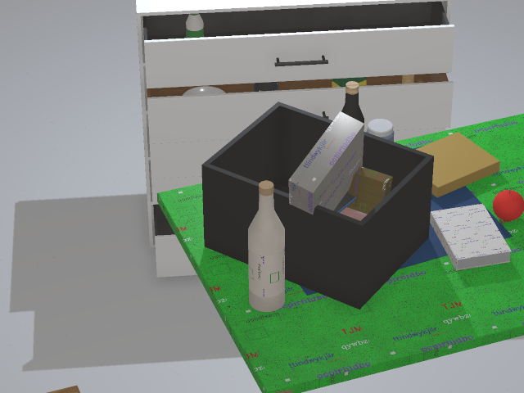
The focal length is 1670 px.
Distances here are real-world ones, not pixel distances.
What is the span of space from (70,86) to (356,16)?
1386mm

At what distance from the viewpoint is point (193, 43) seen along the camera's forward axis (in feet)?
14.924

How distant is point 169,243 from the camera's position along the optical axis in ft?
16.100

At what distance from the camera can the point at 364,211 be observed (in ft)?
11.855

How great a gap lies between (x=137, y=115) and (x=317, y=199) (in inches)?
93.09

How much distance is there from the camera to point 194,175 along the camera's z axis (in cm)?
483.5

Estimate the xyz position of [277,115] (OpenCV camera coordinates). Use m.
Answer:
(0.036, -0.184, 3.774)

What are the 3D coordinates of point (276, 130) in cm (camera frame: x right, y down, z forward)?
(3.2, -14.9, 379.2)

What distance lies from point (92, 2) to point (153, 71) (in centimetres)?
184.7

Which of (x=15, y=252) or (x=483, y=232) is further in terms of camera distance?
(x=15, y=252)

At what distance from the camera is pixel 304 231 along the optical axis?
3500 mm

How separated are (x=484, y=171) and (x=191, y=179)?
1.289m

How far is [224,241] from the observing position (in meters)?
3.660

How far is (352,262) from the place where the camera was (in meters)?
3.467

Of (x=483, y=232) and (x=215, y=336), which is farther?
(x=215, y=336)

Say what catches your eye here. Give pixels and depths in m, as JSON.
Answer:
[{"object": "book", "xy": [470, 237], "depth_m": 3.680}, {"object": "bottle", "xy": [266, 255], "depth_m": 3.434}]

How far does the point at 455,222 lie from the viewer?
3724 mm

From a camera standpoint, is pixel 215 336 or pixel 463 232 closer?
pixel 463 232
